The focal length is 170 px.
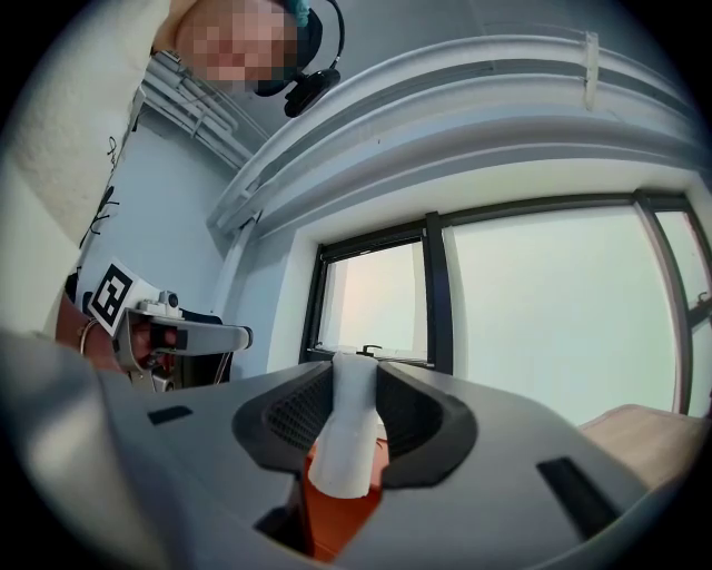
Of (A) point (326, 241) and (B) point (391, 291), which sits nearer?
(B) point (391, 291)

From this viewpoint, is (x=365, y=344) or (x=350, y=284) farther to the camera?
(x=350, y=284)

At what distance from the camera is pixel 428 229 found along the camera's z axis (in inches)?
35.41

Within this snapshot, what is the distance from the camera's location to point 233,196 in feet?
3.53

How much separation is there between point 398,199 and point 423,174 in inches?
7.45

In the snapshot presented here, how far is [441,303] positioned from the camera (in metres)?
0.75

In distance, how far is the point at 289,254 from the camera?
113.6 cm

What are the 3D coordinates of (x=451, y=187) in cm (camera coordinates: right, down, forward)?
(47.5, -48.4, 72.6)

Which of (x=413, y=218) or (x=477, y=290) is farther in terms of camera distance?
(x=413, y=218)

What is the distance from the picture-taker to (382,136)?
26.64 inches

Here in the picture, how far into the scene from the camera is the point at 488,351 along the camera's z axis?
64.6 cm

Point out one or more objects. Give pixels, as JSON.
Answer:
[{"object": "orange box", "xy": [334, 524]}]

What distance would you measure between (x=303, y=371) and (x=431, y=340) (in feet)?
2.63

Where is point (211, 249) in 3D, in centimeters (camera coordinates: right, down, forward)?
(-154.2, -34.5, 143.4)

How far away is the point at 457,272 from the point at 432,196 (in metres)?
0.43

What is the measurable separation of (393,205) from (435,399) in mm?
1001

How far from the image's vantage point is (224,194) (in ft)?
3.49

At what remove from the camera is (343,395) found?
96mm
